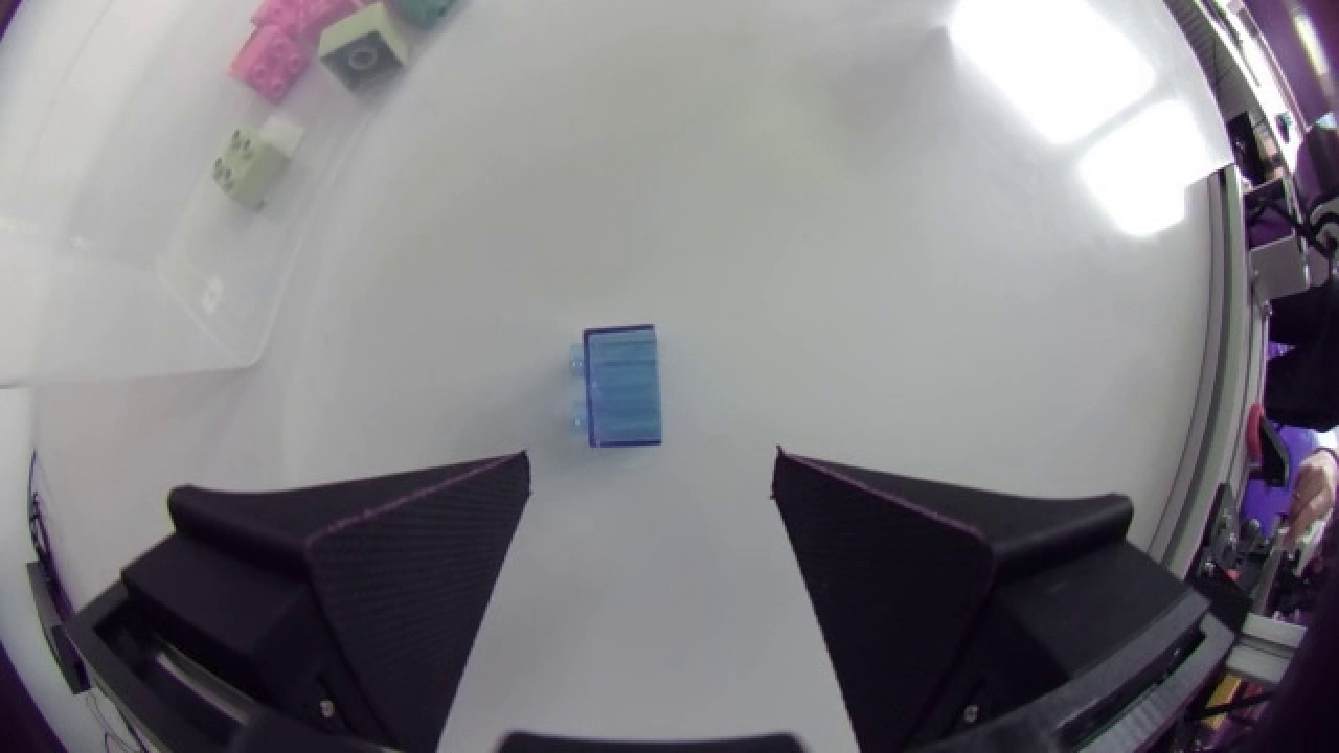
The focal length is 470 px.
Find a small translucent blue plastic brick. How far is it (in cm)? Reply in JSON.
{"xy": [616, 356], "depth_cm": 12.7}
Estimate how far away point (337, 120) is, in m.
0.169
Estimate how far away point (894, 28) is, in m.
0.167
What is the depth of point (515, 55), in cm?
16.9
